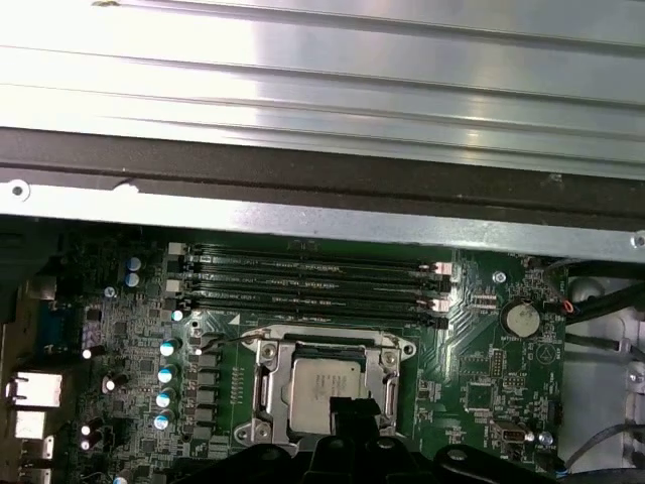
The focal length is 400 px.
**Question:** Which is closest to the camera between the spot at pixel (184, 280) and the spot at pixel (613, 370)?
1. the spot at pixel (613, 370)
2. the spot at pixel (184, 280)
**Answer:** 2. the spot at pixel (184, 280)

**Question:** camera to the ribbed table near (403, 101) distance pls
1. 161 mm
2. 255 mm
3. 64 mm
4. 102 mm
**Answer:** 2. 255 mm

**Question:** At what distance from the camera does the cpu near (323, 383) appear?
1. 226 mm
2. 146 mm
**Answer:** 1. 226 mm

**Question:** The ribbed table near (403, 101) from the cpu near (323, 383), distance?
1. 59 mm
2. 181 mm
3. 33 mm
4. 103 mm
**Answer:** 2. 181 mm

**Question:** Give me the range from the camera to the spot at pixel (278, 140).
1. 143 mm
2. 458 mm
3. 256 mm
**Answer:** 3. 256 mm

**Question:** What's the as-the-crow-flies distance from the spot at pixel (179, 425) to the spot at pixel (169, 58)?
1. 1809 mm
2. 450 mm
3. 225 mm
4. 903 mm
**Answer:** 3. 225 mm

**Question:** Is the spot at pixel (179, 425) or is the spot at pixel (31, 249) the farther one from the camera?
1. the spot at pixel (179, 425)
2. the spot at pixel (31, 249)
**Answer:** 1. the spot at pixel (179, 425)

